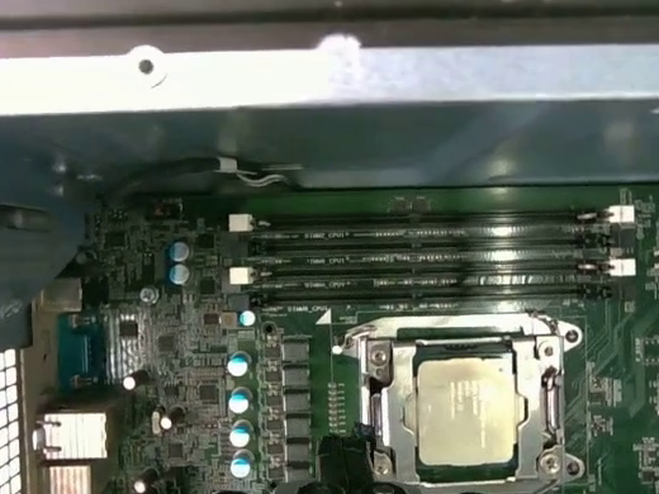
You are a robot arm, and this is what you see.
How far apart are pixel (469, 407) and pixel (218, 398) in real space, point to point? Answer in a sentence.
It comes to 104 millimeters.

Say the depth of pixel (393, 357). Answer in a sentence.
Its depth is about 204 millimeters.

depth of pixel (47, 475)
Tell me briefly.
Somewhere near 177 millimeters.

hey which is further back, pixel (80, 146) or pixel (469, 407)
Answer in a sentence.
Pixel (469, 407) is farther.

